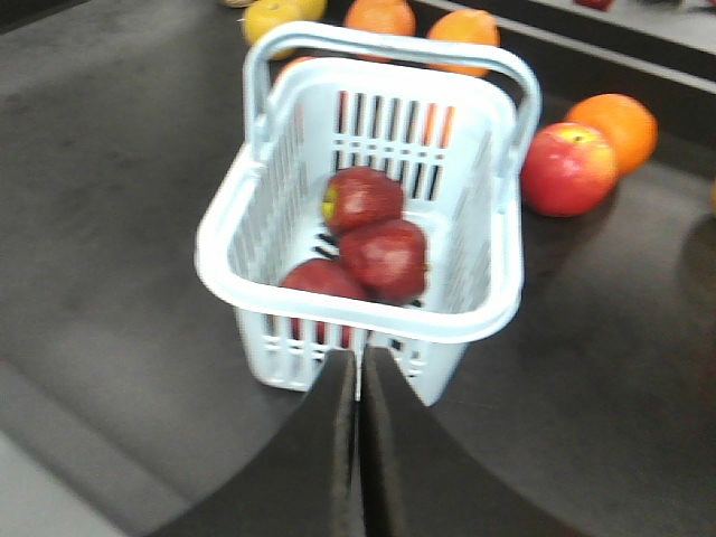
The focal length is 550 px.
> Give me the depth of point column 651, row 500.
39.8 cm
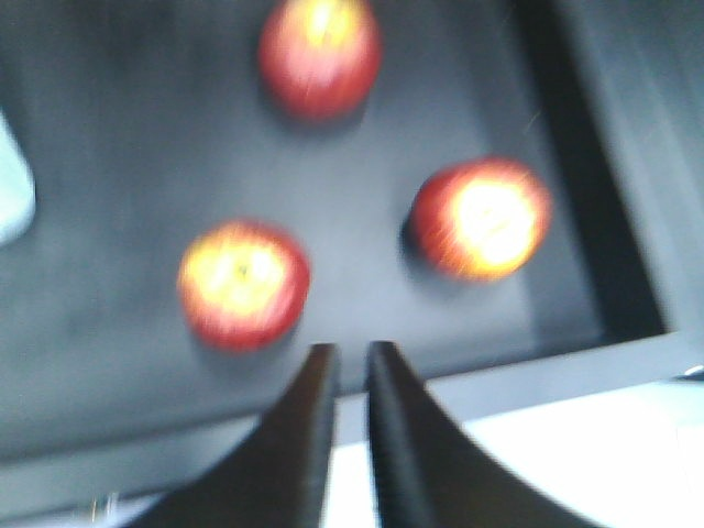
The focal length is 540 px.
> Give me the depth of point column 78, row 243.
34.6 cm
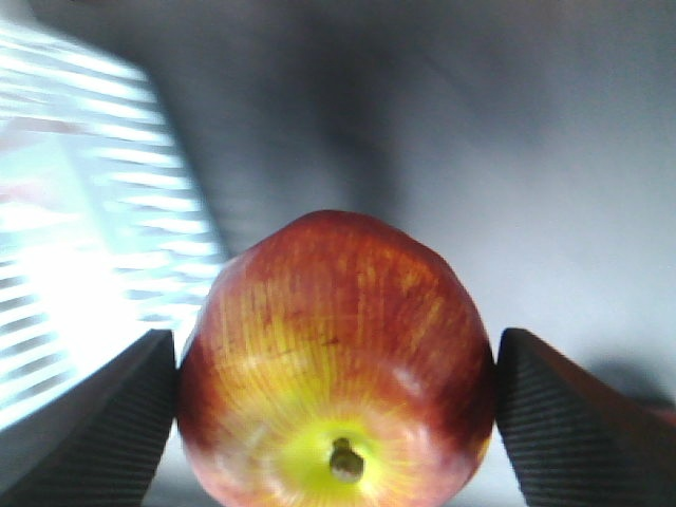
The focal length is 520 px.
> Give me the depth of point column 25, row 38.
20.6 cm
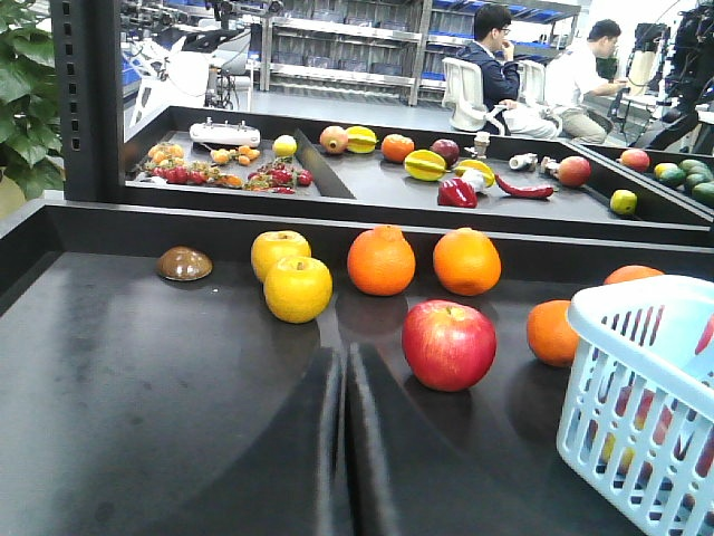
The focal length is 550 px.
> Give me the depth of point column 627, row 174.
135.7 cm
